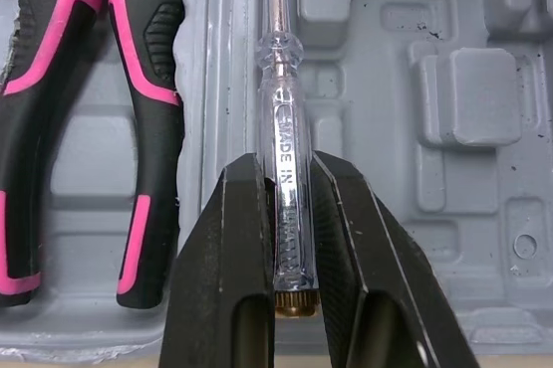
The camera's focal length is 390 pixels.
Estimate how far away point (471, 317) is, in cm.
12.1
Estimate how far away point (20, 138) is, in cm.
11.1
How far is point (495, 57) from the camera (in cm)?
11.8
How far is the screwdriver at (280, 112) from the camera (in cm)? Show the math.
Real size: about 1.2 cm
Edges: (259, 114), (304, 111)
Size in the image = sqrt((304 - 259)^2 + (114 - 111)^2) = 45 px
Distance = focal length * real size / size in the image = 390 * 1.2 / 45 = 10.4 cm
